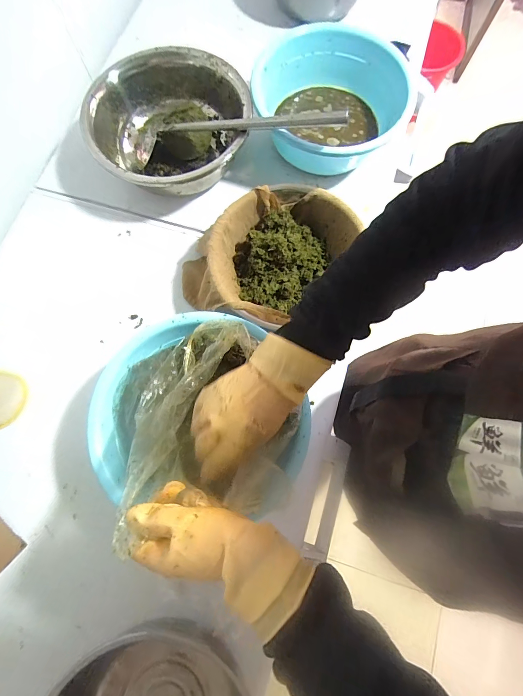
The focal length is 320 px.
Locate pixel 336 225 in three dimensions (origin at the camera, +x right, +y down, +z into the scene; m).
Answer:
(0.151, -0.248, 0.641)

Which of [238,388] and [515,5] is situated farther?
[515,5]

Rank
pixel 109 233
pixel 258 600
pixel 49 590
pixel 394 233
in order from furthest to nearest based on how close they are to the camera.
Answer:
pixel 109 233 > pixel 49 590 > pixel 394 233 > pixel 258 600

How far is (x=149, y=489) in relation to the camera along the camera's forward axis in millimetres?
382

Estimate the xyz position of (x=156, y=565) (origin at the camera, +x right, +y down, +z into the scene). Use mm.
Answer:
(-100, 207, 303)

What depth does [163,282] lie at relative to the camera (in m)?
0.700

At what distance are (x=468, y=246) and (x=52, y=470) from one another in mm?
730

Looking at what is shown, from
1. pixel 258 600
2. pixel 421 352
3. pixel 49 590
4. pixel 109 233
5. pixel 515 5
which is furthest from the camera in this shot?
pixel 515 5

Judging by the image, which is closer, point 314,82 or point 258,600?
point 258,600

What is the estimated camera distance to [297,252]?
606 mm

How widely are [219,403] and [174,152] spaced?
2.245ft

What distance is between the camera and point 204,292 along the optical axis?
0.648 m

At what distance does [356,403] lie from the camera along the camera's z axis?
21.93 inches

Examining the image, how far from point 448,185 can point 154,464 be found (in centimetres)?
43.6

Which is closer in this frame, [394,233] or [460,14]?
[394,233]

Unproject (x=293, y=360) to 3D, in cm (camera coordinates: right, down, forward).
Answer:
(3.6, 1.4, 36.5)

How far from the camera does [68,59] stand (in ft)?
2.692

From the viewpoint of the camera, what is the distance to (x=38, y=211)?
0.745 m

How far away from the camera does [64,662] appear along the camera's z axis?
20.23 inches

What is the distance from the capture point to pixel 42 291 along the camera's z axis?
678mm

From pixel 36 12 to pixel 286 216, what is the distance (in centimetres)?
77.0

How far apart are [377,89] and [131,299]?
75.3 cm

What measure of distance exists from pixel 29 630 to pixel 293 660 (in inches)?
21.31
